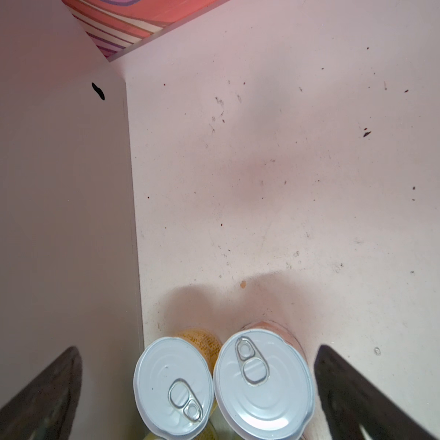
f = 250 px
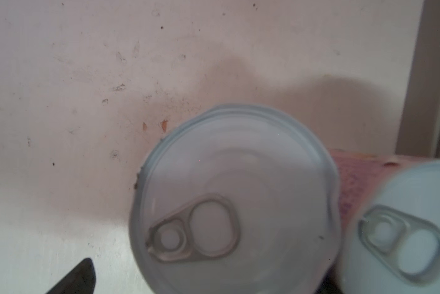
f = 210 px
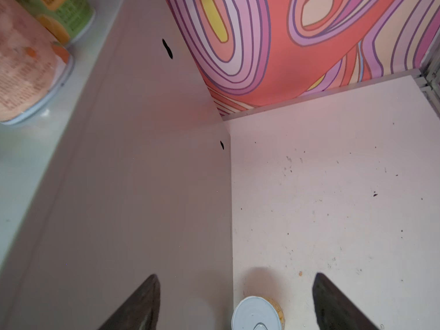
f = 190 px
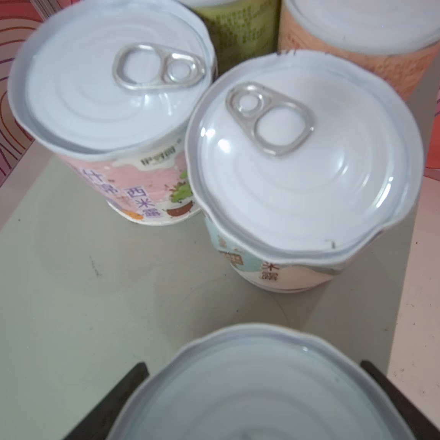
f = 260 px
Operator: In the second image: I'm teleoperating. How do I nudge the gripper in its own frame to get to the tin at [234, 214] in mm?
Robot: right by 16; up by 36; back by 5
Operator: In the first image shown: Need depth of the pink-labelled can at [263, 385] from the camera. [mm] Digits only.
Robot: 190
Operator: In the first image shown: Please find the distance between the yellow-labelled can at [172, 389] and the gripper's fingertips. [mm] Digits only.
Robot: 147
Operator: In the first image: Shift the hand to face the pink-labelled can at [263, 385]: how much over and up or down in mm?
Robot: right by 56; down by 104
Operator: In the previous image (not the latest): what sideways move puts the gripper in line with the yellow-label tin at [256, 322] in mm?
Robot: right by 38
